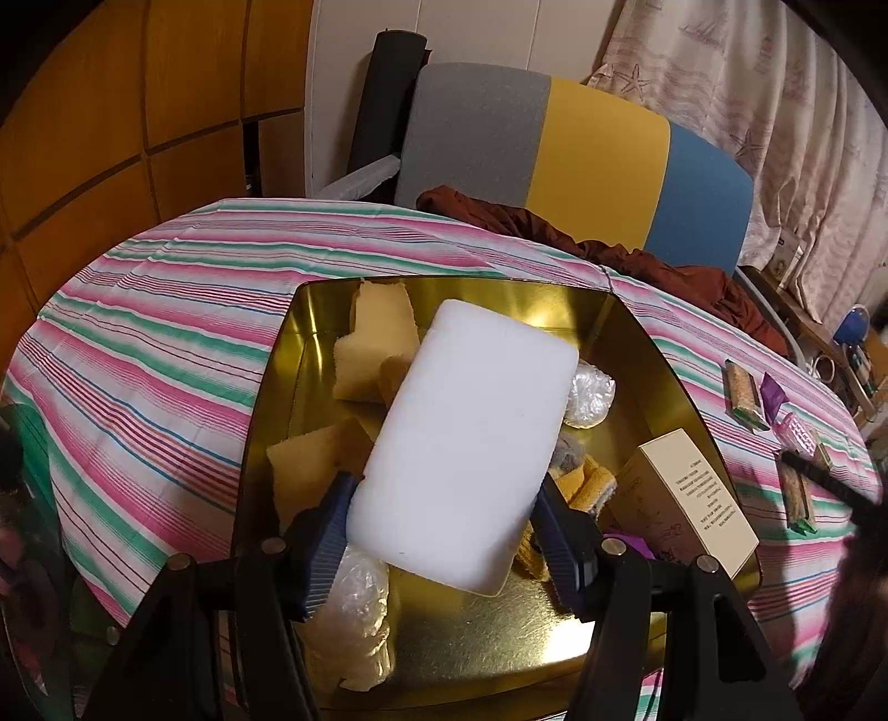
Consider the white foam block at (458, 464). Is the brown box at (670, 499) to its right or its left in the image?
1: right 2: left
1: right
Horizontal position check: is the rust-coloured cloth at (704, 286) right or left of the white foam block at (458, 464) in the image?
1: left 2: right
2: right
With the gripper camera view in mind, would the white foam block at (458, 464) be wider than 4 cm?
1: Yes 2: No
1: Yes
